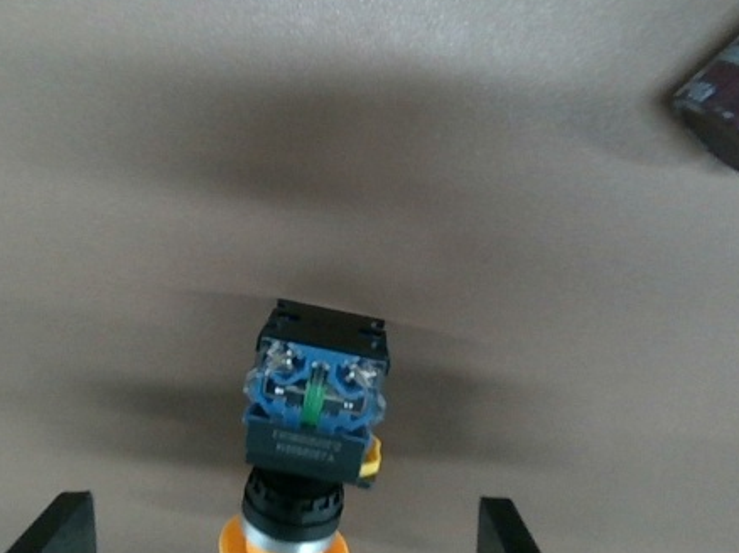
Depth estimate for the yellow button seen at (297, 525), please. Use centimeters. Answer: about 17.9 cm
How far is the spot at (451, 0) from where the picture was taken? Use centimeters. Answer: about 16.2 cm
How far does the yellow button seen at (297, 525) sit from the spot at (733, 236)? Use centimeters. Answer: about 14.3 cm
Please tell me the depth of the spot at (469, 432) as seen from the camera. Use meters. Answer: about 0.202 m
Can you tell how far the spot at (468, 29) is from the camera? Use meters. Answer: about 0.165 m
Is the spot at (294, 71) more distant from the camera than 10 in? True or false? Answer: false
